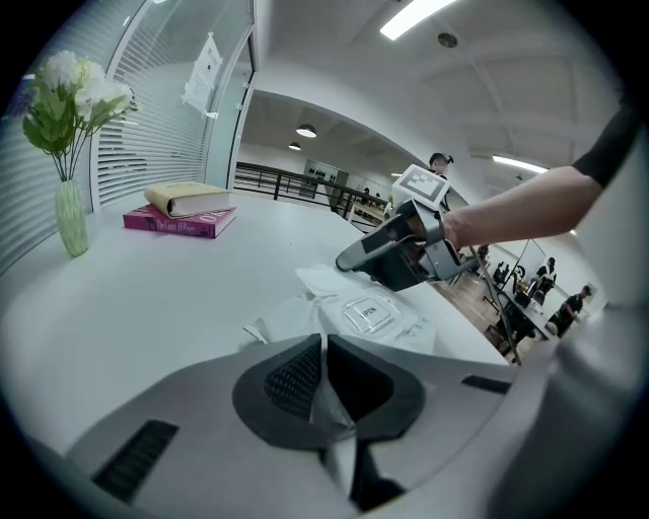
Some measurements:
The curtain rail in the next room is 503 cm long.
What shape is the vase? It is tall and slender, roughly like a narrow tube.
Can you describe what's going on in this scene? A gripper is pointed at a white table holding a soft white package labelled PEN, two stacked books and a vase of flowers. A person's arm reaches in from the right with a dark gripper-like device over the package. Behind them is a bright, open room with a railing, ceiling lights and several people in the background.
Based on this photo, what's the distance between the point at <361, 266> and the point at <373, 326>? Roughly 116 millimetres in a straight line.
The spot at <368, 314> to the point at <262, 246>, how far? Around 240 millimetres.
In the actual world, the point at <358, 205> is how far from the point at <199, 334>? I'd say 2715 millimetres.
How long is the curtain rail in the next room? 503 cm
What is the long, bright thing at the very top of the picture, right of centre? It is a ceiling light.
